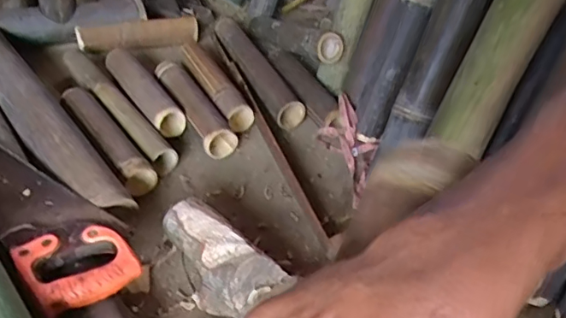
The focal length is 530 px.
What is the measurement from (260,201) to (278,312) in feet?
1.939

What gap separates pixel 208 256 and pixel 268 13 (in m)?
0.693

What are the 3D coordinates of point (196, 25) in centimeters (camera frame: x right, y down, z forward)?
(-18.7, -28.8, 114.2)

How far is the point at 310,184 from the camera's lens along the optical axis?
850 millimetres

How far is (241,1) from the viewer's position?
1.338 metres

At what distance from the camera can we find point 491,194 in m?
0.216

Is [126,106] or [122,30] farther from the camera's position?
[122,30]

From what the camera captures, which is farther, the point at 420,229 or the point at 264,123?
the point at 264,123

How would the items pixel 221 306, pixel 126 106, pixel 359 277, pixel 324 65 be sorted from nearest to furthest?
pixel 359 277 → pixel 221 306 → pixel 126 106 → pixel 324 65

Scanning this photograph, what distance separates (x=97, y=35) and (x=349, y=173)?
592mm

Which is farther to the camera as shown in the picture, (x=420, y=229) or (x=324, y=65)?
(x=324, y=65)

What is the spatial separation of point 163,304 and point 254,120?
377mm

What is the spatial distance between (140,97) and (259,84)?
0.218m

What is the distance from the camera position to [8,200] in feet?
2.239

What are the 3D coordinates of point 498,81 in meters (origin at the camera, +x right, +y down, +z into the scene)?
(0.255, -0.091, 0.627)

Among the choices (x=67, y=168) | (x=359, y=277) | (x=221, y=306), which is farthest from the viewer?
(x=67, y=168)

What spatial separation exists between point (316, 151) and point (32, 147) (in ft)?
1.469

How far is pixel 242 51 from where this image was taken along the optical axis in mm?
1067

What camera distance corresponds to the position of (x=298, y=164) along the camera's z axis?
2.860ft

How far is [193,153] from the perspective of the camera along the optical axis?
88.0cm

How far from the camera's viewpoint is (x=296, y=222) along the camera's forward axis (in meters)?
0.787

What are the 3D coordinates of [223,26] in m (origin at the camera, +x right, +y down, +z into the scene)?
(-0.127, -0.284, 1.135)

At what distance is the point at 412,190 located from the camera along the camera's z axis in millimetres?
267
